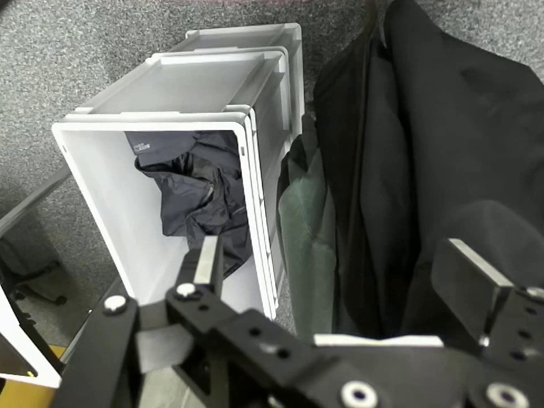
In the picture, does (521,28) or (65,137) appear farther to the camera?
(521,28)

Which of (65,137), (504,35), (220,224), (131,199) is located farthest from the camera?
(504,35)

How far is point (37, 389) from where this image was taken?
2.70m

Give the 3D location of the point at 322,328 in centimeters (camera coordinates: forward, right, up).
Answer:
(46.5, 5.9, -14.8)

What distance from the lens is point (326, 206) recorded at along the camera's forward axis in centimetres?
59.6

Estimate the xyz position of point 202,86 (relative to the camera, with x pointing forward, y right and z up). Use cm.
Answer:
(84.7, -15.5, 25.8)

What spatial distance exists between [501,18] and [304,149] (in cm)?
81.4

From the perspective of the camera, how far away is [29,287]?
2.49 m

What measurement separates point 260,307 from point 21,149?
1480mm

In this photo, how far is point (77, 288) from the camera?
2.42m

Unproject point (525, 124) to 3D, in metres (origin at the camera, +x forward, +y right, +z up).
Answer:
(0.495, 0.310, 0.097)

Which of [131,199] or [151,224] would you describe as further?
[151,224]

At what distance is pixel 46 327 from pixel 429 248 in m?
3.20

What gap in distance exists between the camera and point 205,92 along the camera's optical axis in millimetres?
815

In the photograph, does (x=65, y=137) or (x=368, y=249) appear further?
(x=65, y=137)

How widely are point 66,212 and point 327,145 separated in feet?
5.79

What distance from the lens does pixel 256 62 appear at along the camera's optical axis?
97.2 cm

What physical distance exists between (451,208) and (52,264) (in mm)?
2504

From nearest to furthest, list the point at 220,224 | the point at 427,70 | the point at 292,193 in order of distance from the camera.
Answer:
the point at 427,70 < the point at 292,193 < the point at 220,224

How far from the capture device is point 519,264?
0.33m

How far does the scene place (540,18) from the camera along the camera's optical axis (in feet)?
3.68

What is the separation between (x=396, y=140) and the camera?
0.49 metres

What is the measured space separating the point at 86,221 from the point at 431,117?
6.410 feet
